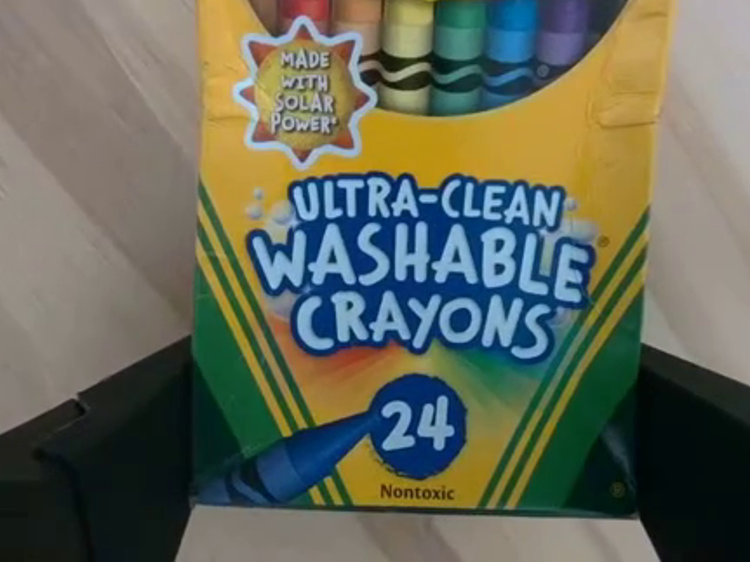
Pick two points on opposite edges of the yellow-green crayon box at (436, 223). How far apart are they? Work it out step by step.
Physical size: about 6.6 cm
Endpoints: (198, 221), (645, 225)
Size in pixels = sqrt((645 - 198)^2 + (225 - 221)^2) = 447 px
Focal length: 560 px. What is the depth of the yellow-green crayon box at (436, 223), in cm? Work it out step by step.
Depth = focal length * physical size / size in pixels = 560 * 6.6 / 447 = 8.3 cm
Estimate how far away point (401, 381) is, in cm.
8.4
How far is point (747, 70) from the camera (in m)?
0.108
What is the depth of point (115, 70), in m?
0.105
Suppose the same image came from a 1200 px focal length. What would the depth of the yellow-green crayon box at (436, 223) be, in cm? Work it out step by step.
Depth = focal length * physical size / size in pixels = 1200 * 6.6 / 447 = 17.7 cm
